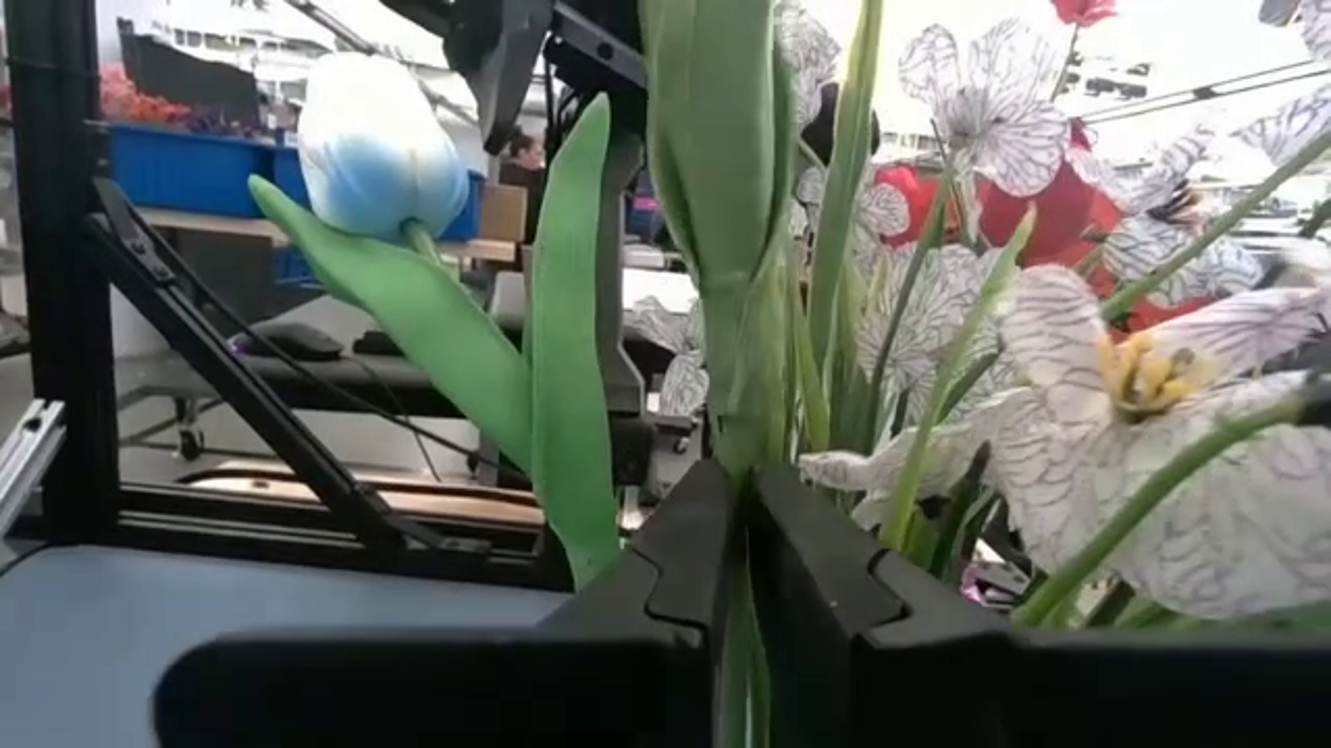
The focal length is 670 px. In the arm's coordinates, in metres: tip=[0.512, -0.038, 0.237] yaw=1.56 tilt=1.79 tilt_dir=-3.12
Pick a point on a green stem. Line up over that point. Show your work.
Green stem: pixel (718, 312)
Going straight down, the gripper lands at: (740, 490)
Gap right in the picture ≈ -0.007 m
Gap up in the picture ≈ 0.008 m
Picture right, in the arm's axes = (cos(yaw), sin(yaw)) = (cos(1.56), sin(1.56)) = (0.011, 1.000)
Picture up, in the arm's axes = (-sin(yaw), cos(yaw)) = (-1.000, 0.011)
Move = gap right × picture right + gap up × picture up = -0.007 × (0.011, 1.000) + 0.008 × (-1.000, 0.011) = (-0.008, -0.007) m
Goal = tip + move = (0.512, -0.038) + (-0.008, -0.007) = (0.504, -0.045) m
Length of the move = √((-0.008)² + (-0.007)²) = 0.011 m
Lined up before the move (within 0.02 m)? 0.011 < 0.02, so yes
